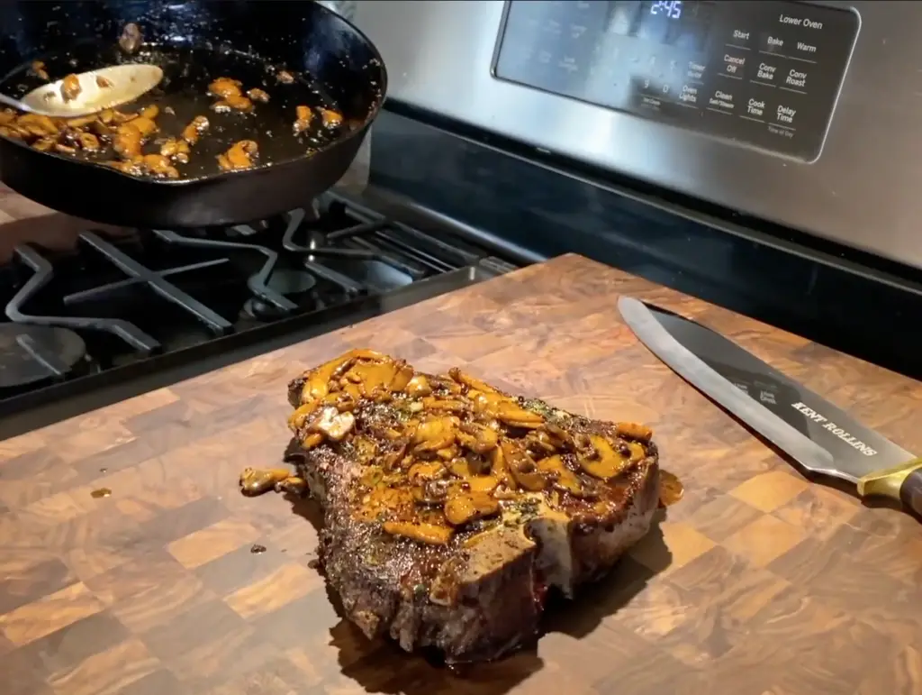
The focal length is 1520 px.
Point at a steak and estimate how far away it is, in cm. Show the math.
Location: (460, 499)
Opposite edges: (292, 458), (631, 544)
Apparent size = √((631 − 292)² + (544 − 458)²) = 350 px
Actual size ≈ 16.5 cm
Distance from the camera = focal length × actual size / apparent size = 1520 × 16.5 / 350 = 71.7 cm
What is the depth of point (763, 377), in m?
0.883
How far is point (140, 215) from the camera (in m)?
0.877
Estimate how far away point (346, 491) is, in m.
0.721
